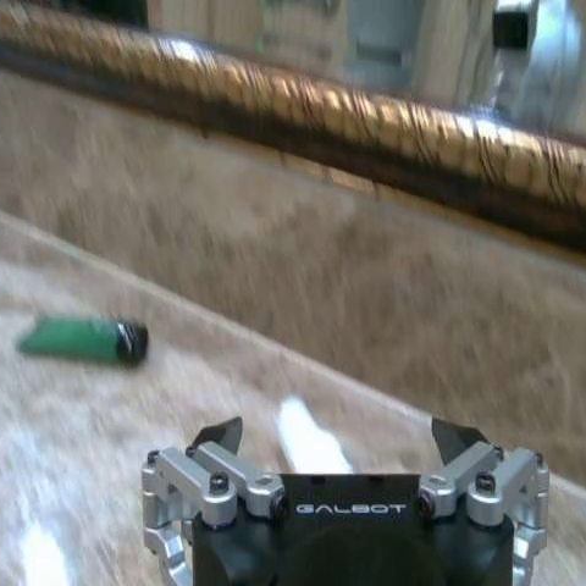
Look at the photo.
**What is the depth value of the small dark green stick at (82, 342)?
A. 318 millimeters
B. 163 millimeters**
A

**Along whichever side is longest, how long is the small dark green stick at (82, 342)?
A. 63 millimeters
B. 99 millimeters**
B

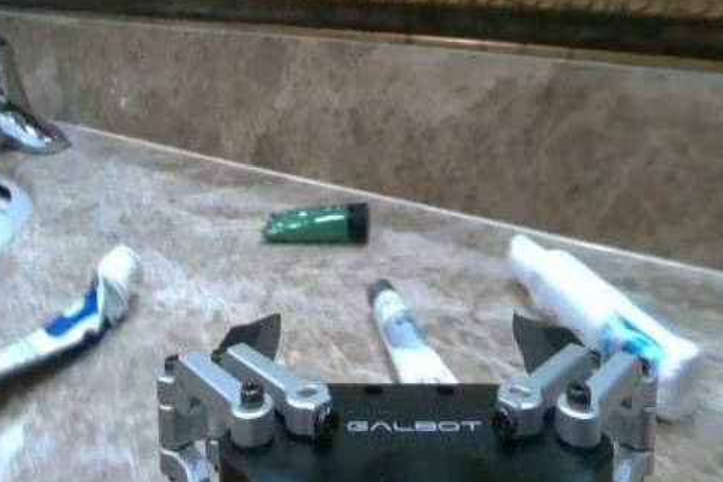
**What is the depth value of the flat white tube at (394, 327)?
A. 186 millimeters
B. 330 millimeters
C. 59 millimeters
D. 105 millimeters**
B

**Along whichever side is longest, how long is the green stick at (316, 226)?
A. 96 millimeters
B. 258 millimeters
C. 157 millimeters
D. 422 millimeters**
A

